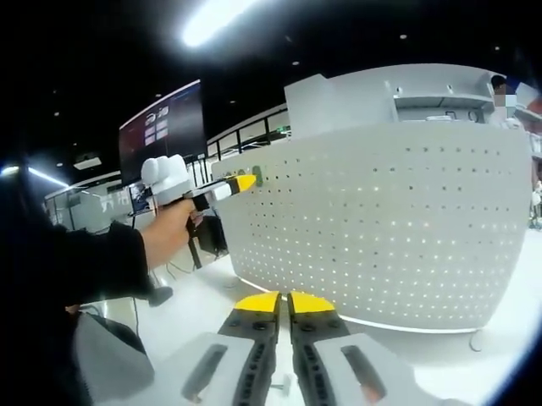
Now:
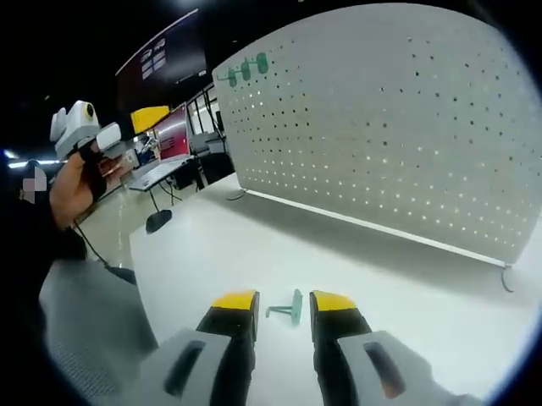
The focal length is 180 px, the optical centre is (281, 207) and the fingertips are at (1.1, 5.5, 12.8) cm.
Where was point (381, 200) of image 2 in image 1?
[357, 293]
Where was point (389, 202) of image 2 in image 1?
[365, 295]
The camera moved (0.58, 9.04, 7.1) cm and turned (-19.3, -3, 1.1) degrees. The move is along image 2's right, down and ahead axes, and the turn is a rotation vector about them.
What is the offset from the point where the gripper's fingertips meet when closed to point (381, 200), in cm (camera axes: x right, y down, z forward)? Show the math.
Match in image 1: (357, 293)
Lens distortion: too large to triangulate
Estimated depth ≈ 25.7 cm
Right of the camera ≈ 16.2 cm
Down from the camera ≈ -1.1 cm
From the fingertips = (right, down, depth) − fingertips = (16.2, -1.1, 25.7) − (1.1, 5.5, 12.8) = (15.1, -6.6, 12.9) cm
Between the fingers? no
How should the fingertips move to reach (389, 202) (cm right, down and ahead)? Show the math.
Match in image 1: (365, 295)
Lens distortion: too large to triangulate
Estimated depth ≈ 24.7 cm
Right of the camera ≈ 17.3 cm
Down from the camera ≈ -0.8 cm
From the fingertips = (right, down, depth) − fingertips = (17.3, -0.8, 24.7) − (1.1, 5.5, 12.8) = (16.2, -6.3, 11.9) cm
Between the fingers? no
